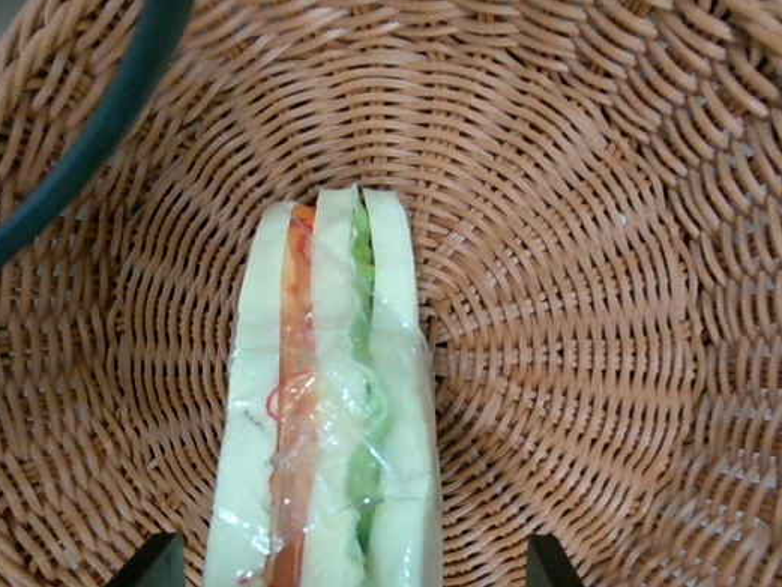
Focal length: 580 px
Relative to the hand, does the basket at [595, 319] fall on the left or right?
right
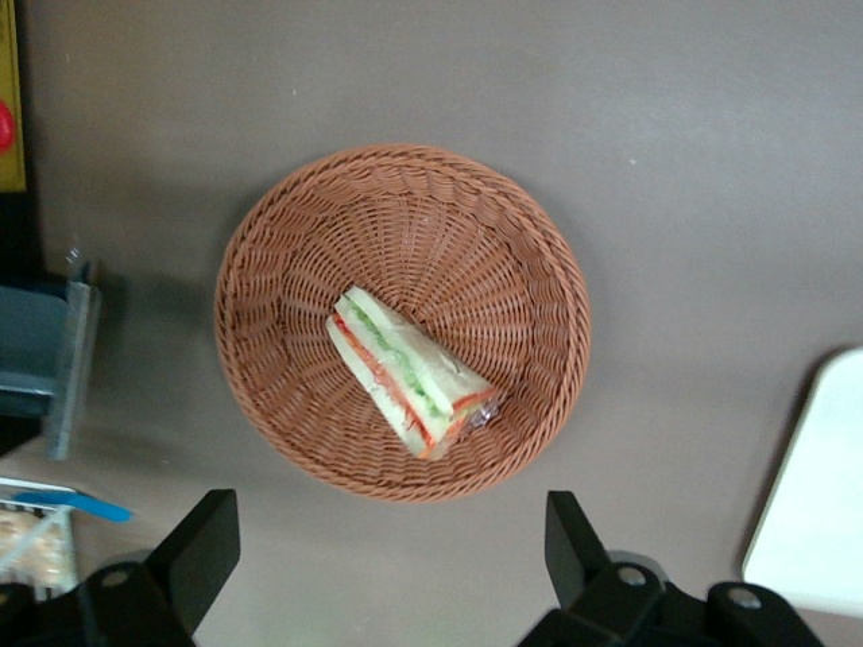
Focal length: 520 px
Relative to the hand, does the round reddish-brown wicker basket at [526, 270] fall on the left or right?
right
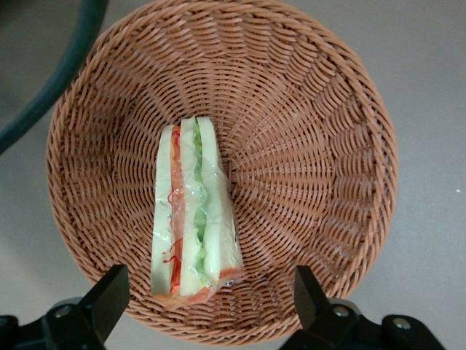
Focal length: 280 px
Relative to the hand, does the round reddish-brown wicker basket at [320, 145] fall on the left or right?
right
